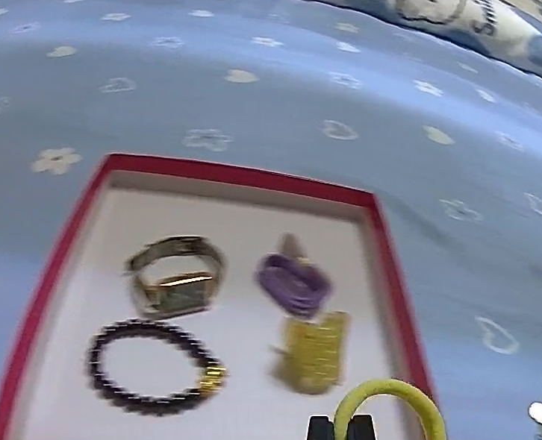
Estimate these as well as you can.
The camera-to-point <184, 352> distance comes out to twenty-five centimetres.
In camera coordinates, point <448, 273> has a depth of thirty-five centimetres.
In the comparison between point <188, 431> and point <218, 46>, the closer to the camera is point <188, 431>.
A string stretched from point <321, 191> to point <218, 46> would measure thirty-five centimetres.
